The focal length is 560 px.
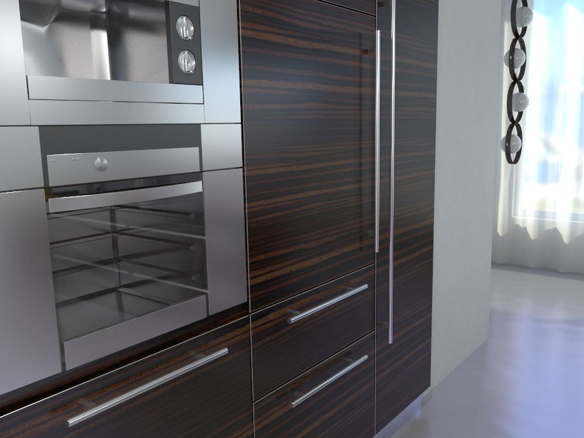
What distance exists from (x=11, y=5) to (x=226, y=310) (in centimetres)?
98

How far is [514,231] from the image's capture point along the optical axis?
5777 millimetres

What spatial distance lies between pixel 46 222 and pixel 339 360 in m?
1.36

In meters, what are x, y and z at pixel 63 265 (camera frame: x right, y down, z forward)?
(-0.51, 0.10, 1.23)

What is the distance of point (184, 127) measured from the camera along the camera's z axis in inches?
58.0

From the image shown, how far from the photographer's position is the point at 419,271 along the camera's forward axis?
8.97 ft

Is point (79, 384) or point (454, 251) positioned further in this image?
point (454, 251)

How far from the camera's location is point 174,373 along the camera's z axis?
1.45m

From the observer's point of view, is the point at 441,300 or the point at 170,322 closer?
the point at 170,322

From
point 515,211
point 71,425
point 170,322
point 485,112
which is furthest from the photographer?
point 515,211

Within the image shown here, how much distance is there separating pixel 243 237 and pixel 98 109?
60 cm

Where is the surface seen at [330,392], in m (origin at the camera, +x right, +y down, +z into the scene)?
(0.15, 0.68, 2.17)

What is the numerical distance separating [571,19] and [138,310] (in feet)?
17.2

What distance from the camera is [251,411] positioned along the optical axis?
5.87 ft

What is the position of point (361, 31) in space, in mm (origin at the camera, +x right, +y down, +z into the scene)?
(266, -718, 2129)

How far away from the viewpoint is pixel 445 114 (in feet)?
9.74

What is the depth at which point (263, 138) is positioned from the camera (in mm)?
1727

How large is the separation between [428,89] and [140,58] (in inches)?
61.3

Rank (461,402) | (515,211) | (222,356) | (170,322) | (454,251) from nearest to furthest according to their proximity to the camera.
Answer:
(170,322) → (222,356) → (461,402) → (454,251) → (515,211)

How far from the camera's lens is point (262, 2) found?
1.67 meters

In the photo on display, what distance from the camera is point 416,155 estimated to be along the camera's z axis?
8.53 ft

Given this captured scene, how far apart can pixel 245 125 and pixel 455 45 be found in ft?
5.92

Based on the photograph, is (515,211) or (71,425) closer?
(71,425)
